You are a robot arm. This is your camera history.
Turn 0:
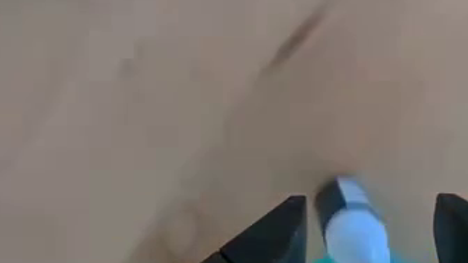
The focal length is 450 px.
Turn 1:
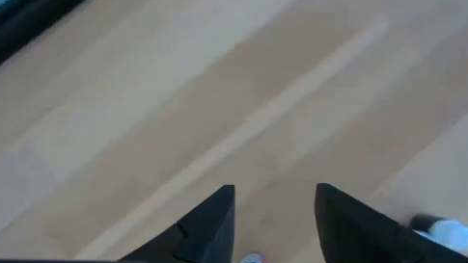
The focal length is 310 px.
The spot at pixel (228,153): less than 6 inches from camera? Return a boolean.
false
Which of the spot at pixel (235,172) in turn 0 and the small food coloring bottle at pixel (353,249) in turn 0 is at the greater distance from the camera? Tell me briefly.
the spot at pixel (235,172) in turn 0
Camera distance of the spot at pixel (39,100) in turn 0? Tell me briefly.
5.7 inches from the camera.
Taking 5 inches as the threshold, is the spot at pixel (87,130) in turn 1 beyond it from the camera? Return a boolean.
true
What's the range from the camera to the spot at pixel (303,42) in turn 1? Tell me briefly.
Around 8.9 inches.
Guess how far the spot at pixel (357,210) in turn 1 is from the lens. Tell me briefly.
3.1 inches or so.
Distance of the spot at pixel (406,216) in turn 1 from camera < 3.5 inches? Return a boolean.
false
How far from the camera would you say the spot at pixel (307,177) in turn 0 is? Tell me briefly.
About 6.0 inches.
